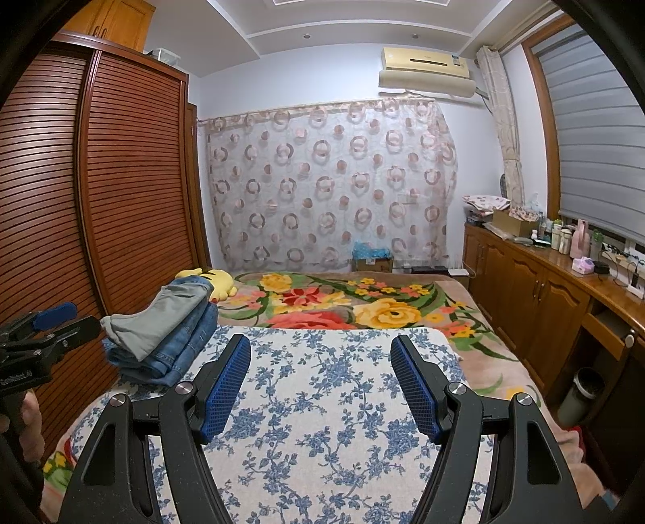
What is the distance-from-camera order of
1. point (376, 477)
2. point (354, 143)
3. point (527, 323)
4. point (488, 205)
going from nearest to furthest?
point (376, 477)
point (527, 323)
point (488, 205)
point (354, 143)

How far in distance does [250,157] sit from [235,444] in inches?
86.64

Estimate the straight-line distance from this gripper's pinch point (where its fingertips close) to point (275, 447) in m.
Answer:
0.24

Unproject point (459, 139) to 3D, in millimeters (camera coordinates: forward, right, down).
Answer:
(1677, 1187, -1173)

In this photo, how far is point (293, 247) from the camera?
223.2 cm

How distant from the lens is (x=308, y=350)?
0.48m

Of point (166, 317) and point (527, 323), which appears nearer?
point (166, 317)

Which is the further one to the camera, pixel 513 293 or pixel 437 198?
pixel 437 198

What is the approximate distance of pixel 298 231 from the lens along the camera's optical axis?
7.138 ft

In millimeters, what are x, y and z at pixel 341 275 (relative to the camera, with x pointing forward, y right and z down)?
(1516, 131, -10)

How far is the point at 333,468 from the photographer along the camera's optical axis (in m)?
0.24

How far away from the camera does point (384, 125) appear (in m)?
1.76

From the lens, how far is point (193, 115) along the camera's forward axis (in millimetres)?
1804

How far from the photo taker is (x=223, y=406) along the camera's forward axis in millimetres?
78

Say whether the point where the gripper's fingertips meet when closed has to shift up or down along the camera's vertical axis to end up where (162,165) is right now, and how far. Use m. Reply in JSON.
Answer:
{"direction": "up", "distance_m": 0.605}

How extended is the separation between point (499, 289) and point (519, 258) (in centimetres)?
32.2

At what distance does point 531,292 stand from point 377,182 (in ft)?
4.67

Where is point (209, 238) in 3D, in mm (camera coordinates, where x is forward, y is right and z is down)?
(2323, -1090, -386)

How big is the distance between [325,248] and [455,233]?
1.16 meters

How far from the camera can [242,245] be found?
2.30 meters

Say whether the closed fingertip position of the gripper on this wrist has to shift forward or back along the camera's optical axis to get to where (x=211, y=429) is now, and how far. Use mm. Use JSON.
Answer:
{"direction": "back", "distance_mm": 65}

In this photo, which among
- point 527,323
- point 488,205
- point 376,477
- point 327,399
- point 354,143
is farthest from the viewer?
point 354,143

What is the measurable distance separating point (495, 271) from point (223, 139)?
2477 millimetres

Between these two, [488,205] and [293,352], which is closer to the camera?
[293,352]

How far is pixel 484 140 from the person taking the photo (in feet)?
5.33

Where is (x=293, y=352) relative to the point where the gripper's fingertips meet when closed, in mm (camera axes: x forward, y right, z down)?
(344, -51, 106)

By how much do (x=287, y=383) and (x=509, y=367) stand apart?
73.5 cm
